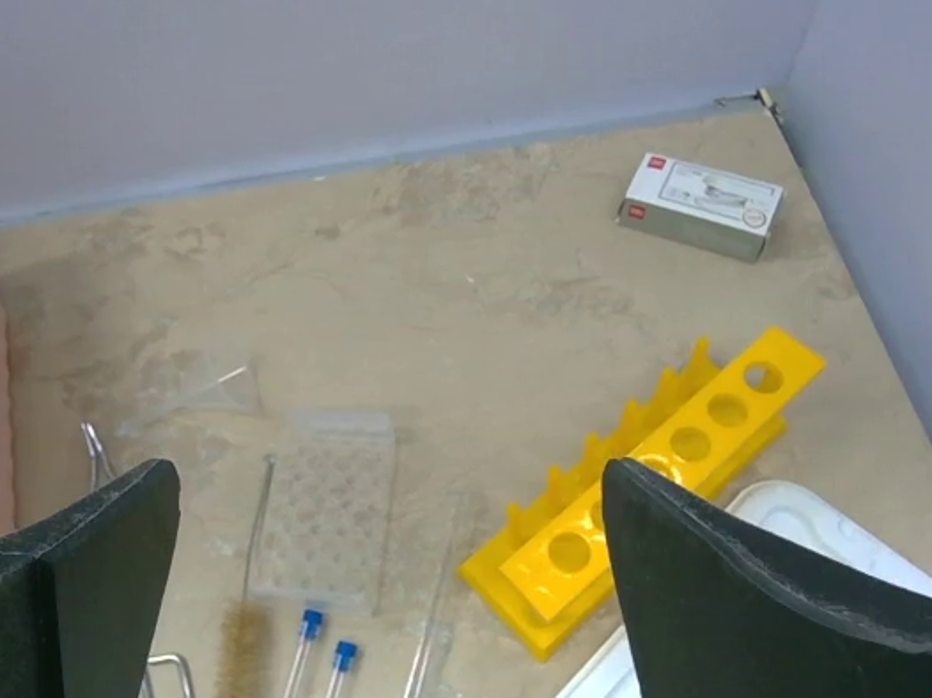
In standard image coordinates, is the x value of the yellow holed rack at x=709, y=422 less than half the image width? Return JSON.
Answer: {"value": "no"}
Sorting detections by x ascending, would the yellow holed rack at x=709, y=422 come before or after an object sitting exactly at the image centre? Return JSON.
Answer: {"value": "after"}
